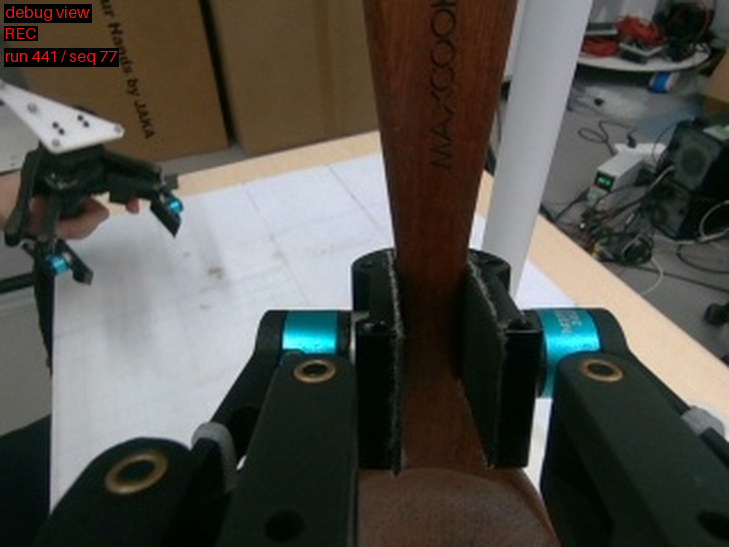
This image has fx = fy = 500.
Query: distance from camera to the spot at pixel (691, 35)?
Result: Approx. 2.65 m
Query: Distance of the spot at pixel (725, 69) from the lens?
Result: Approx. 2.18 m
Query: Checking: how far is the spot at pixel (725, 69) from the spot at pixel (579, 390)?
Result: Approx. 2.81 m
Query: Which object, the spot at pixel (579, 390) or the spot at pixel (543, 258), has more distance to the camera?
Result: The spot at pixel (543, 258)
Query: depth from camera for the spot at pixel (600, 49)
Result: Approx. 2.64 m
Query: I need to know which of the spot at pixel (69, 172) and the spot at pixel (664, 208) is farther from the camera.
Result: The spot at pixel (664, 208)
